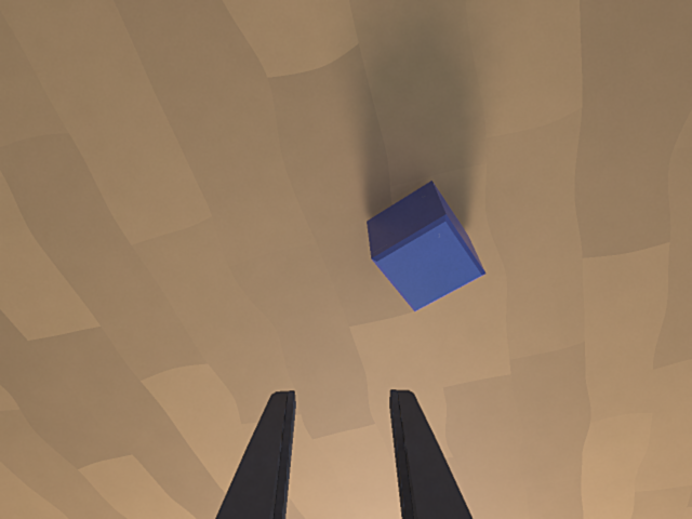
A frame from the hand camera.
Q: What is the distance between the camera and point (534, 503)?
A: 12.9 in.
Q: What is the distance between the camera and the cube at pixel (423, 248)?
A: 6.8 in.
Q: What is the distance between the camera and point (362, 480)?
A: 12.1 in.
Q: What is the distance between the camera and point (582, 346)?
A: 9.7 in.
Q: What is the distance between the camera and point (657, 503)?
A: 13.1 in.
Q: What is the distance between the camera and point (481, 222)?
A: 8.0 in.
